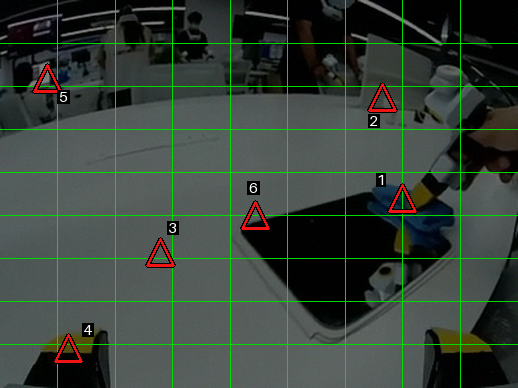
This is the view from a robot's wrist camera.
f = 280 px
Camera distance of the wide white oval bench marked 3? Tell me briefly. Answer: Roughly 10.9 inches from the viewpoint.
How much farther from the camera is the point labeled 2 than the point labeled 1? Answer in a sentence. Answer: It's 36.9 inches deeper.
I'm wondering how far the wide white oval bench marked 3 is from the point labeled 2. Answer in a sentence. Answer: It's about 54.2 inches.
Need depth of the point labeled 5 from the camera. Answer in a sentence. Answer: The depth is 81.9 inches.
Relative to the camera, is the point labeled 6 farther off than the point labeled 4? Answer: Yep
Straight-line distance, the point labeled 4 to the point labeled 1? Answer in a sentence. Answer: It comes to 15.2 inches.
